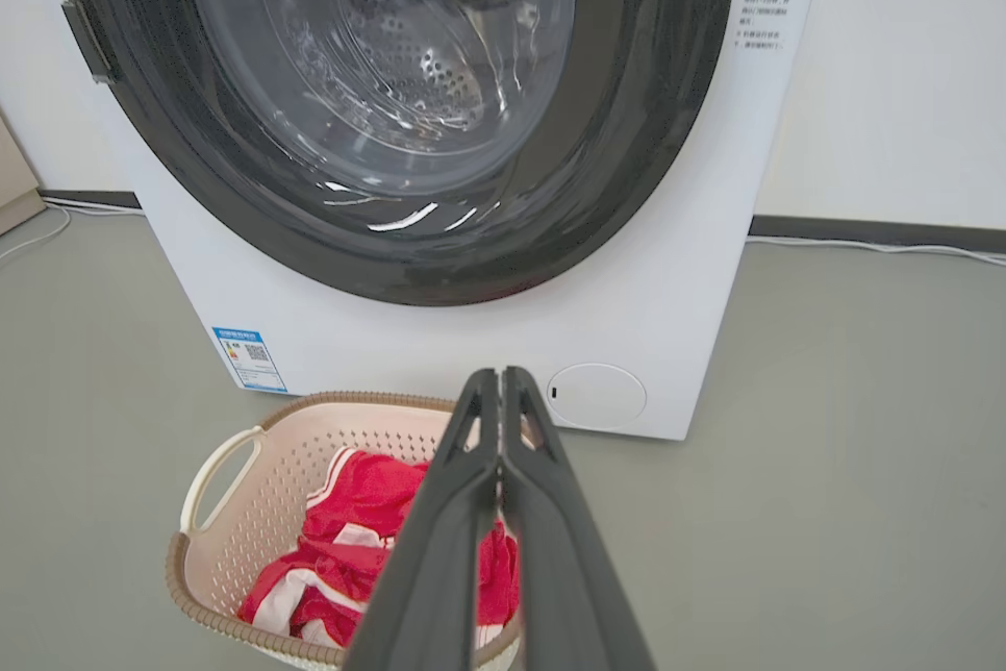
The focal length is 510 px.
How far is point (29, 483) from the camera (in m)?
0.689
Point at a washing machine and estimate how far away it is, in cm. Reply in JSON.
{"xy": [448, 104], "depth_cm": 47.2}
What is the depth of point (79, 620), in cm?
52.8
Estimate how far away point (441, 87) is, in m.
0.466
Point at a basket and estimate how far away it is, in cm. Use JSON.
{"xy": [393, 424], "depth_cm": 56.3}
